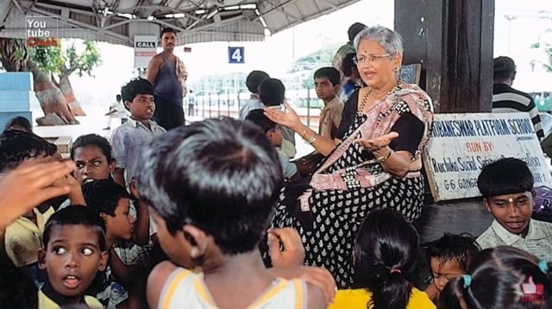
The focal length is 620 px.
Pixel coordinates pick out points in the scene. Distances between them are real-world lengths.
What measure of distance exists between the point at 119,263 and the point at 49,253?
651 mm

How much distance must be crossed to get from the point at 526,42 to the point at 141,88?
2443cm

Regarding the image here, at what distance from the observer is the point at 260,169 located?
1.23 metres

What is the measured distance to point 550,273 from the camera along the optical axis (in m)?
1.74

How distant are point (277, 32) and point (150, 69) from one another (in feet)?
28.7

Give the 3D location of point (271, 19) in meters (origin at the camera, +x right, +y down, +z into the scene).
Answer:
(-0.11, -3.00, 13.69)

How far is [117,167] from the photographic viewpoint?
4.07m

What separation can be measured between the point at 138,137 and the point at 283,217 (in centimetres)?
144

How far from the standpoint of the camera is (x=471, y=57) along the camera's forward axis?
434cm

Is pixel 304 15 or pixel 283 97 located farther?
pixel 304 15

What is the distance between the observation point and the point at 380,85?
3053mm

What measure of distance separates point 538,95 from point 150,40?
1274 centimetres

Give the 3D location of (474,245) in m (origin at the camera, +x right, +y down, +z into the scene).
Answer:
(0.86, 0.39, 2.66)

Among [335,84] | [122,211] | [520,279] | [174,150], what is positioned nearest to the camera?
[174,150]

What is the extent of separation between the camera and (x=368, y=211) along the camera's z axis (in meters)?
2.97

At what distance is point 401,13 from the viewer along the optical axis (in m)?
4.59

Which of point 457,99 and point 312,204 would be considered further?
point 457,99

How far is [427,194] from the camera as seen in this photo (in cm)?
394

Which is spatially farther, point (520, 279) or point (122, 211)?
point (122, 211)

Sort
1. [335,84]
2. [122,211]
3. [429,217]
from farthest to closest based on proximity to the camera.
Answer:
[335,84], [429,217], [122,211]

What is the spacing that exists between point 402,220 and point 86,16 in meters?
12.9

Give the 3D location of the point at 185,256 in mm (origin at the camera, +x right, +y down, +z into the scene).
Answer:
(-193, 219, 1318)

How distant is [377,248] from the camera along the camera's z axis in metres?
2.23
